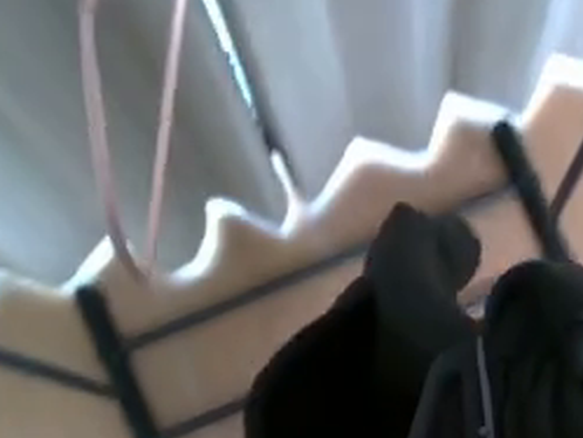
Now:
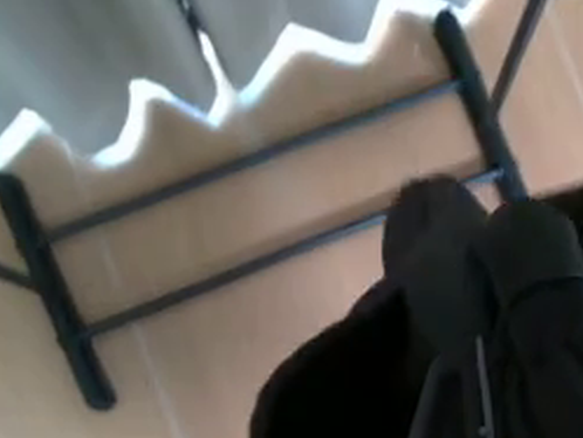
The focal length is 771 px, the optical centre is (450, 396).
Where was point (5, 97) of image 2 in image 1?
[92, 221]
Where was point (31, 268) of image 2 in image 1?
[111, 375]
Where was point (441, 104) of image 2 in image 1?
[501, 207]
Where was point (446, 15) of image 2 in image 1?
[503, 125]
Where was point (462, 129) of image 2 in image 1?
[522, 230]
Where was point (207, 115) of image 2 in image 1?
[278, 228]
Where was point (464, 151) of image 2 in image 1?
[525, 250]
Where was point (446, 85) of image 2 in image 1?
[505, 189]
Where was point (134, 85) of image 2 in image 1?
[211, 203]
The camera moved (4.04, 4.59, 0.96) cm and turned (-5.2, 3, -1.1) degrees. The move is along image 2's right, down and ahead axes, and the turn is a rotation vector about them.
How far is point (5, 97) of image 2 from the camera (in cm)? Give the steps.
Same point in image 1: (92, 221)
Lens distortion: small
Corrected for the turn = (92, 221) rotated by (5.2, -3, 1.1) degrees = (36, 132)
Disparity in y = 132 − 97 = 35 px
Pixels from centre = 132 − 396 = -264 px
Depth = (focal length × move down − pixels from centre × move ahead) ÷ disparity = (771 × 4.59 − (-264) × 0.96) ÷ 35 = (3538.89 − (-253.44)) ÷ 35 = 3792.33 ÷ 35 = 108.4 cm
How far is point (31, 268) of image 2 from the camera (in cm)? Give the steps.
Same point in image 1: (111, 375)
Lens distortion: small
Corrected for the turn = (111, 375) rotated by (5.2, -3, 1.1) degrees = (60, 296)
Disparity in x = 60 − 31 = 29 px
Pixels from centre = 60 − 450 = -390 px
Depth = (focal length × move right − pixels from centre × move ahead) ÷ disparity = (771 × 4.04 − (-390) × 0.96) ÷ 29 = (3114.84 − (-374.4)) ÷ 29 = 3489.24 ÷ 29 = 120.3 cm
